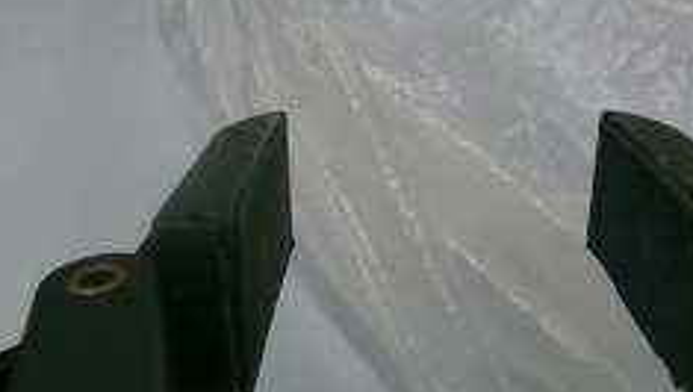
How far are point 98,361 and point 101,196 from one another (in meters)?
0.16

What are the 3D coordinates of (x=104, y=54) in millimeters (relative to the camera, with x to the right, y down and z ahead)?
(-87, -52, 237)

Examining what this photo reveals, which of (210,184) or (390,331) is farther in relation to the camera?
(390,331)

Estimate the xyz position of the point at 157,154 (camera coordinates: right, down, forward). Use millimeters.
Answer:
(-60, -14, 211)

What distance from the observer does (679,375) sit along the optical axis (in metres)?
0.08

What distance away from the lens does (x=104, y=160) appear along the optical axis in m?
0.22

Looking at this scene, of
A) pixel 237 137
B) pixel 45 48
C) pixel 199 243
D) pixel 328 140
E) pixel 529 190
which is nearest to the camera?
pixel 199 243

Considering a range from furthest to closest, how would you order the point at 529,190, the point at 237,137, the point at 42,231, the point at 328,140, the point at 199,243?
the point at 42,231, the point at 328,140, the point at 529,190, the point at 237,137, the point at 199,243

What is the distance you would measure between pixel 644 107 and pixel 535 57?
3.3cm

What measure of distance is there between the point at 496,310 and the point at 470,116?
0.177 feet

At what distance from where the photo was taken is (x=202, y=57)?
22.0 cm

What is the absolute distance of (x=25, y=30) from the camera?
0.849 feet

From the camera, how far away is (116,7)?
0.804 ft

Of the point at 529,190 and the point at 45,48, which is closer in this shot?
the point at 529,190

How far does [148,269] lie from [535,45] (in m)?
0.14

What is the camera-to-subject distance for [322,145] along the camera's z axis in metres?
0.19

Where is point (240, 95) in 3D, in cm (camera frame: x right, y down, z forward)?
(-3.4, -3.3, 20.8)

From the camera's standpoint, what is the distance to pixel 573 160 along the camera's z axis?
6.33 inches

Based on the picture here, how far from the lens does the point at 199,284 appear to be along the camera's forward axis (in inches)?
2.89

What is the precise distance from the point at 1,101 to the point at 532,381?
213 millimetres

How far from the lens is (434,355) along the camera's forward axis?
0.16 m

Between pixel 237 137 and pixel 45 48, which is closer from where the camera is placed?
pixel 237 137

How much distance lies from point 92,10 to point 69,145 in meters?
0.06
